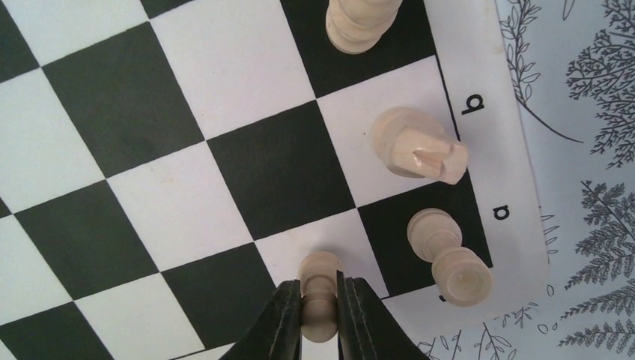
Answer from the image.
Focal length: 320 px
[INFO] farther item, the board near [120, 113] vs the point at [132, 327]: point at [132, 327]
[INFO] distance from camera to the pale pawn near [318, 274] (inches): 4.0
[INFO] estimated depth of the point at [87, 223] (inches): 4.3
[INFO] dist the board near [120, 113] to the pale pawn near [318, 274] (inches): 3.1
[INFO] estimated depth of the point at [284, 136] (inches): 4.0
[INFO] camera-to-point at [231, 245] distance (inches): 4.4
